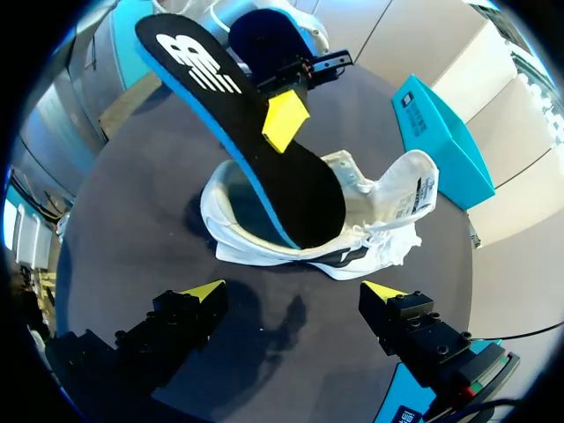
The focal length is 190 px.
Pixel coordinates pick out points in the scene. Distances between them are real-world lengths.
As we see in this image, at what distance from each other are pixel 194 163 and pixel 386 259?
29.7 cm

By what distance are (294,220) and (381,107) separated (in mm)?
537

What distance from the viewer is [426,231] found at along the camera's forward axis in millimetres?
321

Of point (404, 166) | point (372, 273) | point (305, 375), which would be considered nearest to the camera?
point (404, 166)

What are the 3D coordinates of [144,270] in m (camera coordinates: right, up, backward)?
(-0.192, -0.069, -0.173)

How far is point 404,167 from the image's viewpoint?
0.137 m

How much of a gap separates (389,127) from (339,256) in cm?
42.3

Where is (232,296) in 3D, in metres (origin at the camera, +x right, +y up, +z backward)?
(-0.074, -0.094, -0.198)

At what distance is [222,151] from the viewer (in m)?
0.260

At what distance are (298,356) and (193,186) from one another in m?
0.268

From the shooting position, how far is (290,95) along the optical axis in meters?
0.107

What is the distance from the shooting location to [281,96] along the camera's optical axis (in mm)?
109

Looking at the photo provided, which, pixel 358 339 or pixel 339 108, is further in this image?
pixel 339 108

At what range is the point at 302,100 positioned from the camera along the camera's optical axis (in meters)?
0.117

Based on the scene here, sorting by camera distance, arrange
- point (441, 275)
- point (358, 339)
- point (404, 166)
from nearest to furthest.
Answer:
1. point (404, 166)
2. point (358, 339)
3. point (441, 275)

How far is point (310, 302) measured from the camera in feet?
0.719

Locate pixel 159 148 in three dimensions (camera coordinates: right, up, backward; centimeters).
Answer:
(-22.3, 11.3, -23.2)

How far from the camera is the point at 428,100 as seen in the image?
31.1cm

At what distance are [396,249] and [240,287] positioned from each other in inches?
7.67

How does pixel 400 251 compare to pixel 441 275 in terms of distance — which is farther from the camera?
pixel 441 275

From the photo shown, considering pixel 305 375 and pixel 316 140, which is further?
pixel 316 140

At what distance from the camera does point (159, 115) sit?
0.252m

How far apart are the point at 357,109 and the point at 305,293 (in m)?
0.440
